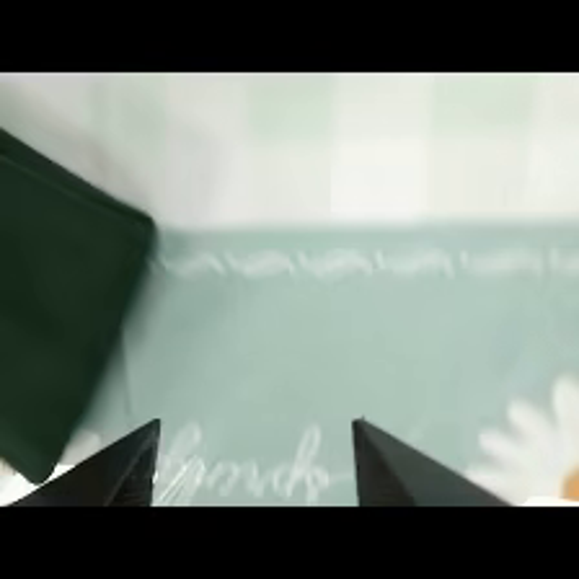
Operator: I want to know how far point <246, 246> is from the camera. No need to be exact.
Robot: I'd estimate 28cm.
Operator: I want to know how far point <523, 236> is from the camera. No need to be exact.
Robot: I'd estimate 24cm.
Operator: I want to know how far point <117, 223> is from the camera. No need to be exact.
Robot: I'd estimate 29cm.
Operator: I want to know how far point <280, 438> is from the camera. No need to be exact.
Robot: I'd estimate 30cm.
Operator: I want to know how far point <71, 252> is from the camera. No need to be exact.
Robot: I'd estimate 30cm.
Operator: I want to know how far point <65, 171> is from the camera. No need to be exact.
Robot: I'd estimate 29cm.
